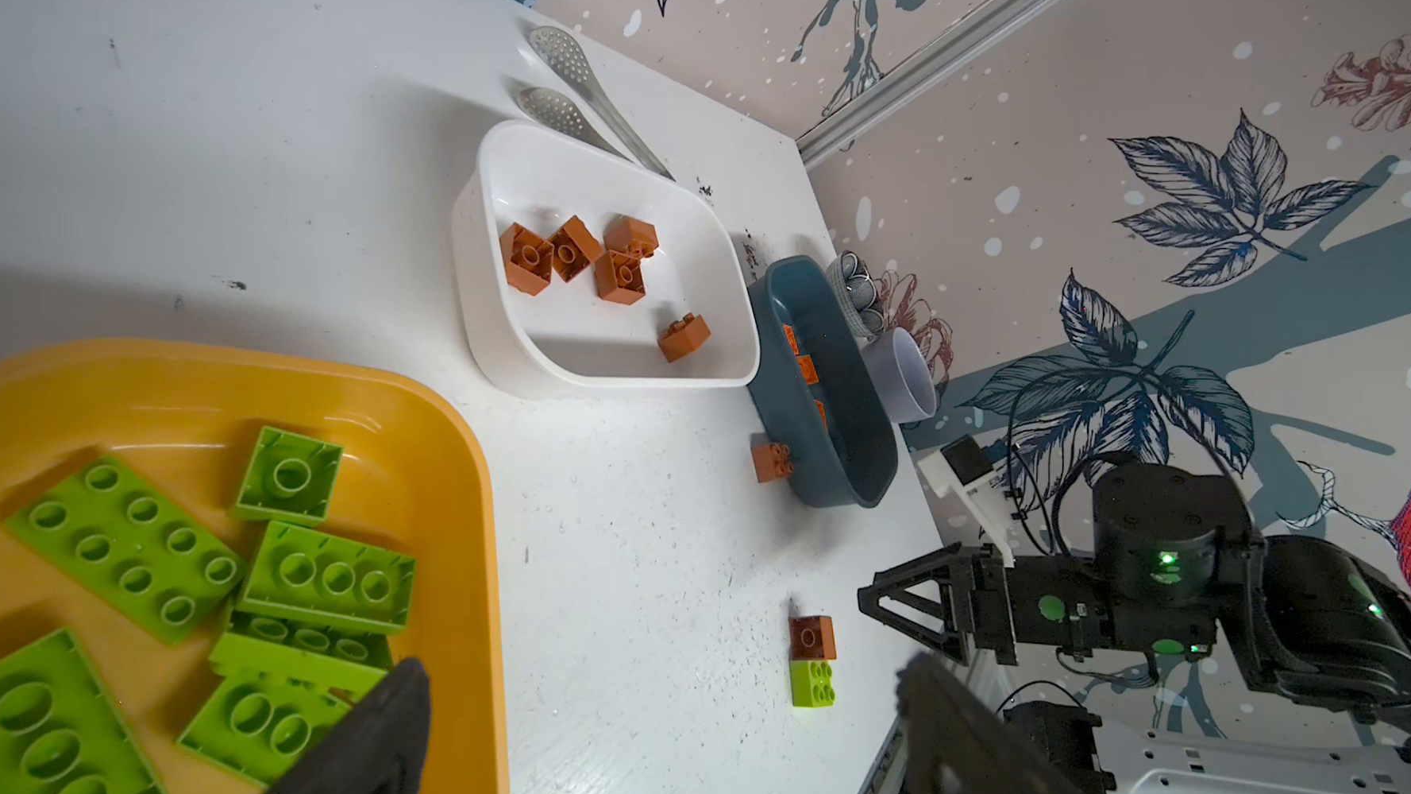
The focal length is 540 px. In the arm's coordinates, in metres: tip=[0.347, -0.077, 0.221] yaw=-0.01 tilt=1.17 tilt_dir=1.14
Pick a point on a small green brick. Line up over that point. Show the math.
Small green brick: at (293, 465)
Where the gripper would land: (319, 704)
Gap right in the picture ≈ -0.037 m
Gap up in the picture ≈ 0.082 m
Picture right, in the arm's axes = (cos(yaw), sin(yaw)) = (cos(-0.01), sin(-0.01)) = (1.000, -0.010)
Picture up, in the arm's axes = (-sin(yaw), cos(yaw)) = (0.010, 1.000)
Move = gap right × picture right + gap up × picture up = -0.037 × (1.000, -0.010) + 0.082 × (0.010, 1.000) = (-0.036, 0.082) m
Goal = tip + move = (0.347, -0.077) + (-0.036, 0.082) = (0.311, 0.005) m
Distance to move = √((-0.036)² + 0.082²) = 0.090 m
Lined up to begin with (within 0.02 m)? 0.090 ≥ 0.02, so no
